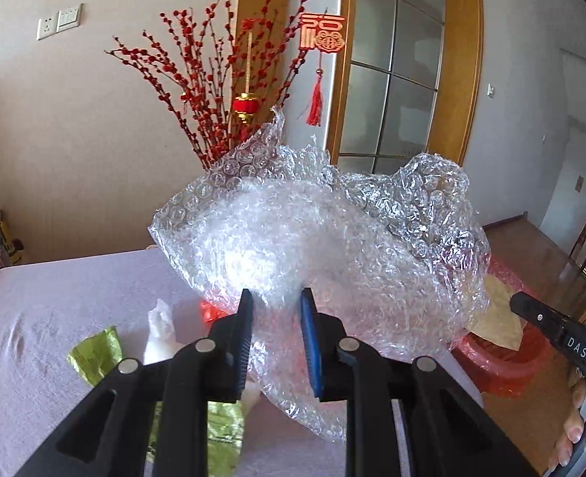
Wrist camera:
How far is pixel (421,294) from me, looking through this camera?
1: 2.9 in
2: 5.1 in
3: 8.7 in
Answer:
2: 5.1 in
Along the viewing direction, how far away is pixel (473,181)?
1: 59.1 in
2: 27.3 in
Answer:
1: 59.1 in
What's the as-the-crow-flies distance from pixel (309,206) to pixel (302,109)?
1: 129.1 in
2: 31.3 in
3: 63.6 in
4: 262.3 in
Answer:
2: 31.3 in
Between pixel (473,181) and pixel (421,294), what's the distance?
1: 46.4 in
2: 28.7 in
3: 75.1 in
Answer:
3: 75.1 in
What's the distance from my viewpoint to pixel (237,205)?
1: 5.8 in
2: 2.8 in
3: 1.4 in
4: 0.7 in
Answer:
1: 5.8 in
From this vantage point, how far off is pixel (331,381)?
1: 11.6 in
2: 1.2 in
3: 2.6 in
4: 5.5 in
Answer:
3: 2.6 in
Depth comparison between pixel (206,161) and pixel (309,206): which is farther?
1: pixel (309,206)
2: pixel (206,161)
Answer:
2: pixel (206,161)
